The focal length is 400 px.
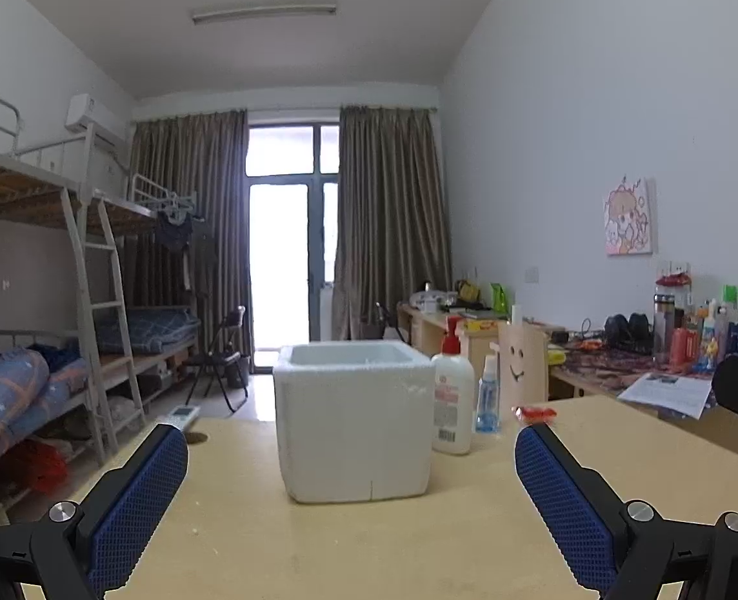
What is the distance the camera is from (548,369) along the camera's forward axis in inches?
42.36

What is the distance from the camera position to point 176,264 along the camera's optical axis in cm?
364.6

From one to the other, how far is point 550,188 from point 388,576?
2.178 meters

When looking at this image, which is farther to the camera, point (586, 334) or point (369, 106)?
point (369, 106)

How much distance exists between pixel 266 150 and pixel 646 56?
366.0cm

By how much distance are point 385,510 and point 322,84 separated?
432.7 cm

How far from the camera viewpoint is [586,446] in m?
0.521

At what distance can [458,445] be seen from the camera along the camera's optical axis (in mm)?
533

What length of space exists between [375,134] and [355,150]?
0.918 ft

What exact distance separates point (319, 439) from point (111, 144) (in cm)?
404.8

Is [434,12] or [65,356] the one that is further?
[434,12]

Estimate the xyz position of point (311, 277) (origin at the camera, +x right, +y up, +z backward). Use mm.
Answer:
(-578, 226, -4009)

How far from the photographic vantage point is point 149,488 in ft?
0.262

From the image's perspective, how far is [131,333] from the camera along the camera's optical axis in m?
2.868

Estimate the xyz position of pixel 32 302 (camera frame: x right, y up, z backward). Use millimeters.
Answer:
(-2506, -1, -2181)

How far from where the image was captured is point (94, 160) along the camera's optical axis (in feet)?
9.677

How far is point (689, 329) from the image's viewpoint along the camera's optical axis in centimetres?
96.9

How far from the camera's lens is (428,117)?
12.879 ft

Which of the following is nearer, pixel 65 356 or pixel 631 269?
pixel 631 269

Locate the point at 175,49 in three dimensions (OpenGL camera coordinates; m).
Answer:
(-1.749, 2.345, -2.819)

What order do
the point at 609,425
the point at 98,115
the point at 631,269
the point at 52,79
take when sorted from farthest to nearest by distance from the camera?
the point at 98,115 → the point at 52,79 → the point at 631,269 → the point at 609,425

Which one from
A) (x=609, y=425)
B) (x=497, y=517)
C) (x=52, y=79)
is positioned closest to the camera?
(x=497, y=517)

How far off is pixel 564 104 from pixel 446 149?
2.165 m
